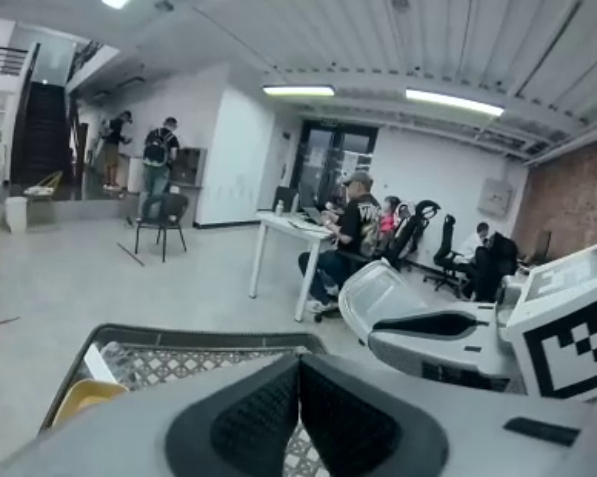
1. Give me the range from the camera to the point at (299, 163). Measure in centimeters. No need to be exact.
503 centimeters from the camera.
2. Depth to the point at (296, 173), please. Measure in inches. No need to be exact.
It's about 200 inches away.
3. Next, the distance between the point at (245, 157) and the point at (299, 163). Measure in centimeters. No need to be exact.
~140 centimeters
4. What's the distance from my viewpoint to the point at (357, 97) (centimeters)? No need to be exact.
Approximately 360 centimeters.
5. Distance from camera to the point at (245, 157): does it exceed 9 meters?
no
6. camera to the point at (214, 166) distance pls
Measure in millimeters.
Roughly 3561 millimeters from the viewpoint.
